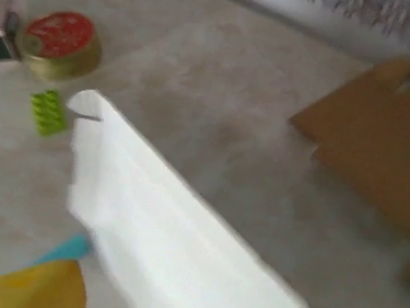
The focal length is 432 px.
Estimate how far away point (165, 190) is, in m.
0.27
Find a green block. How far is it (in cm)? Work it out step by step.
Location: (47, 113)
Edges: (34, 117), (61, 108)
Size in pixels = √((61 - 34)² + (117 - 108)²) = 28 px
True size ≈ 3.1 cm
Distance from the camera = focal length · true size / size in pixels = 432 · 3.1 / 28 = 47.8 cm
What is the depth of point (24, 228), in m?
0.42
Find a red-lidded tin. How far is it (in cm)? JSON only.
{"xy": [62, 43], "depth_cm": 53.9}
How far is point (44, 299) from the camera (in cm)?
7.7
